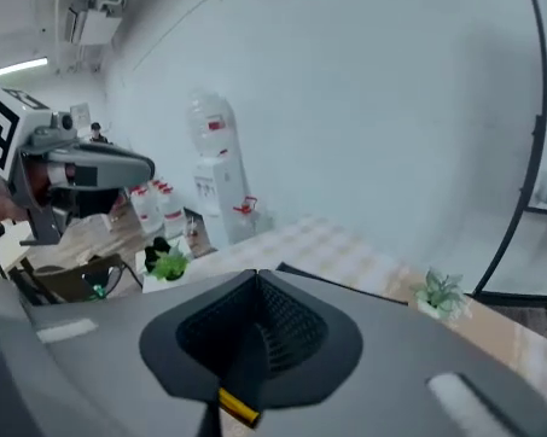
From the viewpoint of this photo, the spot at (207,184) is 1.27 m away.
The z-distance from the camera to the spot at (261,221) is 1.54 m.
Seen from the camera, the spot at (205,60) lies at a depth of 1.01 m.
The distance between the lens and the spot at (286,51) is 0.74 m.
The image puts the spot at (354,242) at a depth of 0.52 m.
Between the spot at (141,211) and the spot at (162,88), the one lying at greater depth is the spot at (141,211).
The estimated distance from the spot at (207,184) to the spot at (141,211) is 1.20 m.
